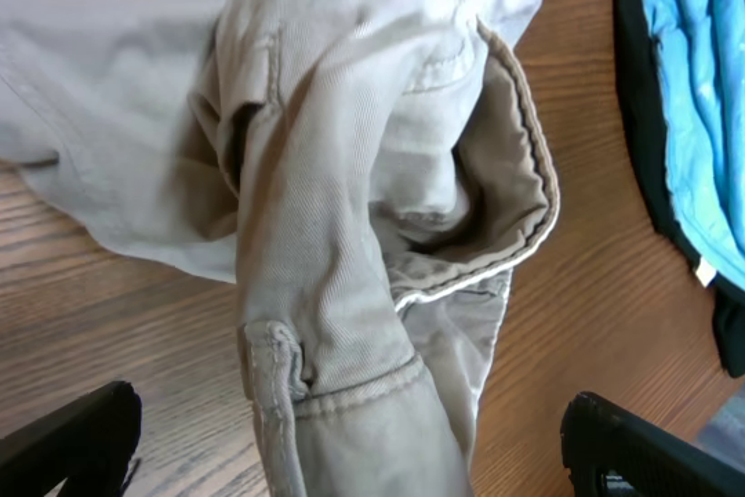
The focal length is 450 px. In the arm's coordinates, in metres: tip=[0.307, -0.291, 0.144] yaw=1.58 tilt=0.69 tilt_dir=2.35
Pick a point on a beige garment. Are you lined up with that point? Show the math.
Beige garment: pixel (342, 173)
Spot straight below the gripper: (349, 408)
Error right in the image ≈ -0.002 m
Error up in the image ≈ 0.050 m
Image right, in the arm's axes = (cos(yaw), sin(yaw)) = (cos(1.58), sin(1.58)) = (-0.009, 1.000)
Image up, in the arm's axes = (-sin(yaw), cos(yaw)) = (-1.000, -0.009)
Move = error right × image right + error up × image up = -0.002 × (-0.009, 1.000) + 0.050 × (-1.000, -0.009) = (-0.050, -0.002) m
Goal = tip + move = (0.307, -0.291) + (-0.050, -0.002) = (0.257, -0.293) m
Distance to move = √((-0.050)² + (-0.002)²) = 0.050 m
Lined up (within 0.02 m)? 0.050 ≥ 0.02, so no
